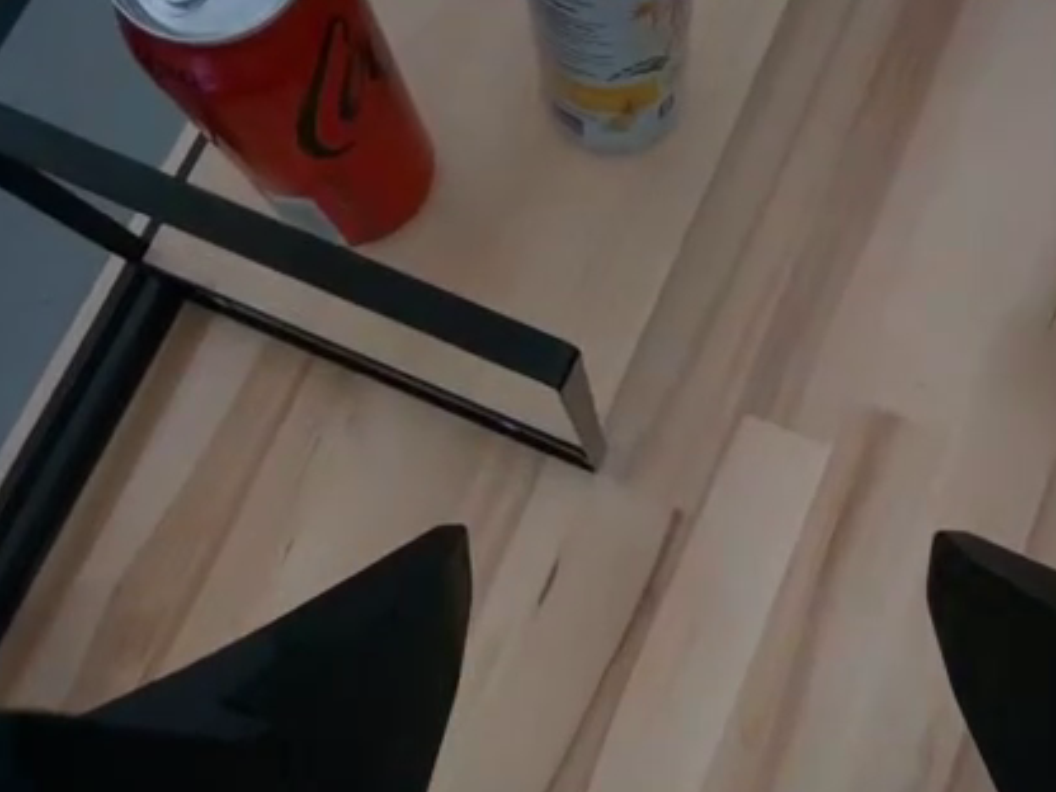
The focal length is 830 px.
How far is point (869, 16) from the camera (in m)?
0.398
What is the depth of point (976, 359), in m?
0.370
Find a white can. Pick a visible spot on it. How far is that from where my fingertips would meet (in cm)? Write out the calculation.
Where the fingertips would meet: at (723, 575), depth ≈ 11.0 cm
White can: at (605, 8), depth ≈ 24.8 cm
Forward = object depth − fingertip depth = 24.8 − 11.0 = 13.8 cm
Right of the fingertips ≈ -2.3 cm
Down from the fingertips ≈ -14.7 cm
Total distance = √(forward² + right² + down²) = √(13.8² + (-2.3)² + (-14.7)²) = 20.3 cm
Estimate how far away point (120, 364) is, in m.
0.352
